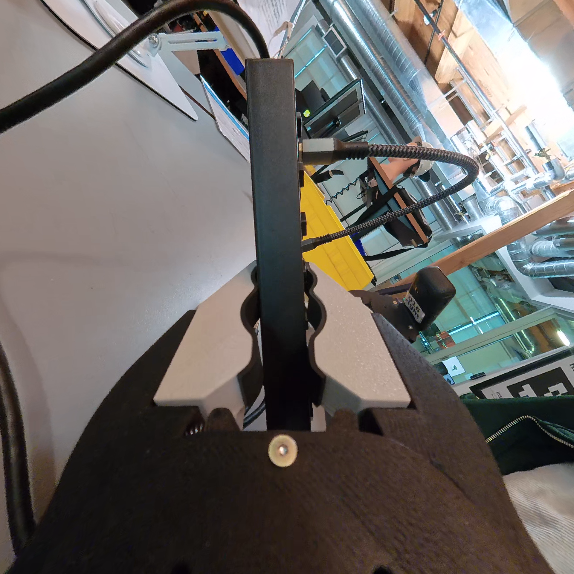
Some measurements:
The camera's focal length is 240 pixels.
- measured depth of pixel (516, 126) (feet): 11.1
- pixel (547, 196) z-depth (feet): 10.2
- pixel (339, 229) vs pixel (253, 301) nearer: pixel (253, 301)
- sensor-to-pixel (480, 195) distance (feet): 13.6
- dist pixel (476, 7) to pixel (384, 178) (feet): 6.2
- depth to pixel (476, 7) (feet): 6.7
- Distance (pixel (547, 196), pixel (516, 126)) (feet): 3.7
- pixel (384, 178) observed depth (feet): 5.6
